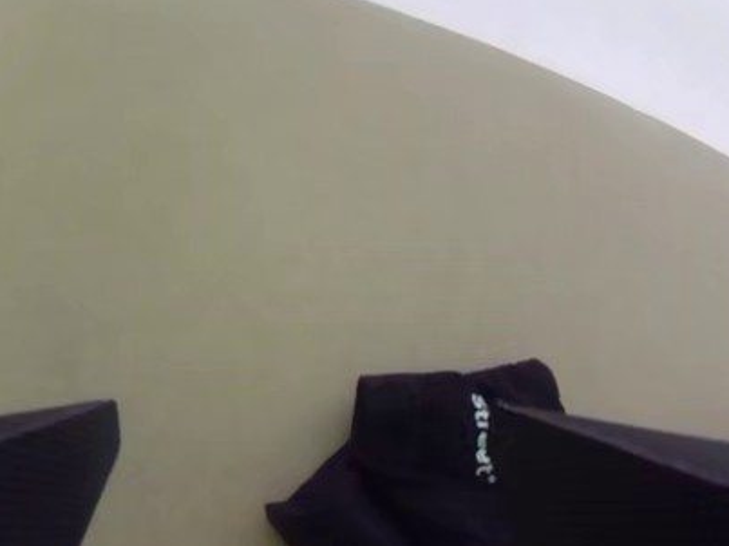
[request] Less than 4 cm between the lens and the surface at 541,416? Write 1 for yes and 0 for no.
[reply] 0
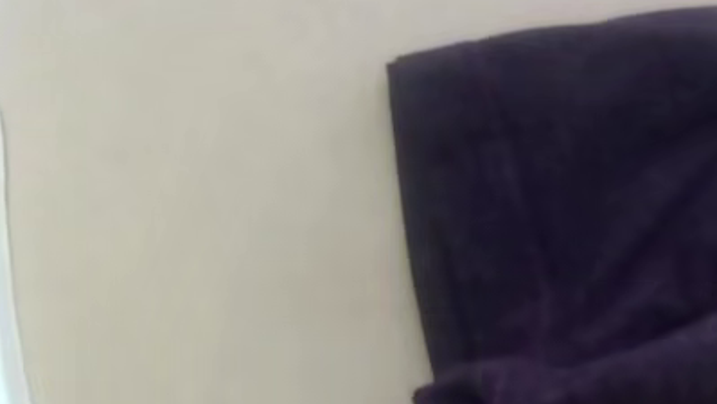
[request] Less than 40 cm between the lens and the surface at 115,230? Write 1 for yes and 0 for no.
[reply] 1
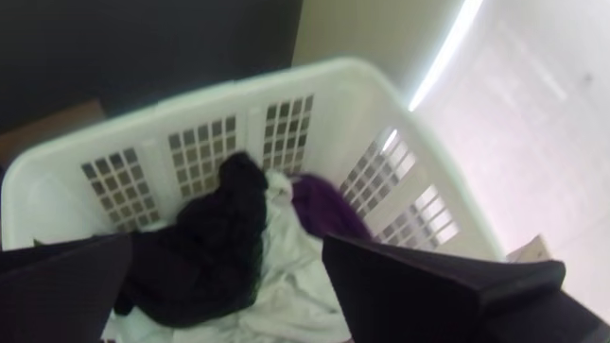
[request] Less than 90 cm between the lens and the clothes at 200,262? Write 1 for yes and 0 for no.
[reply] 1
